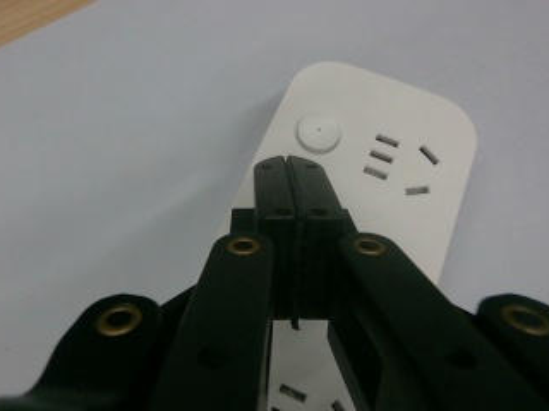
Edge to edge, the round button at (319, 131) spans 0.014 m.
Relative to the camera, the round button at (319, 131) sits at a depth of 0.127 m.
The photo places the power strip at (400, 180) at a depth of 0.122 m.
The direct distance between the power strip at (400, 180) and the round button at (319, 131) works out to 0.031 m.
